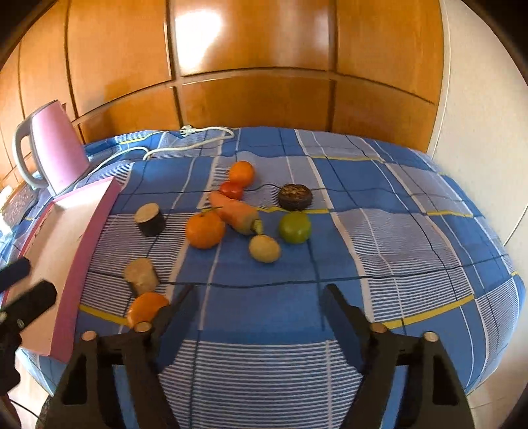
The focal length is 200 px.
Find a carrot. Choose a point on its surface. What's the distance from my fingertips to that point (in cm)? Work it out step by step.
Where the fingertips would meet: at (261, 286), depth ≈ 12.9 cm
Carrot: at (237, 213), depth ≈ 20.7 cm
Ahead = object depth - fingertip depth = 20.7 - 12.9 = 7.8 cm
Right of the fingertips ≈ -2.4 cm
Down from the fingertips ≈ -5.3 cm
Total distance = √(ahead² + right² + down²) = √(7.8² + (-2.4)² + (-5.3)²) = 9.7 cm
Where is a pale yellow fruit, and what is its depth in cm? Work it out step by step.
Location: (264, 249)
Edge pixels: (248, 248), (280, 248)
Apparent size = 280 - 248 = 32 px
Real size ≈ 2.9 cm
Depth = focal length × real size / apparent size = 200 × 2.9 / 32 = 18.1 cm
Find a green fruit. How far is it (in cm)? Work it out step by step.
Location: (294, 225)
Edge pixels: (278, 227), (311, 227)
Apparent size = 311 - 278 = 33 px
Real size ≈ 3.2 cm
Depth = focal length × real size / apparent size = 200 × 3.2 / 33 = 19.4 cm
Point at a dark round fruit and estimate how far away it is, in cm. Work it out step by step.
Location: (294, 197)
Edge pixels: (277, 197), (312, 197)
Apparent size = 312 - 277 = 35 px
Real size ≈ 4.2 cm
Depth = focal length × real size / apparent size = 200 × 4.2 / 35 = 24.0 cm
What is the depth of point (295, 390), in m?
0.103
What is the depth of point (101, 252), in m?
0.198
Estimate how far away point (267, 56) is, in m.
0.344
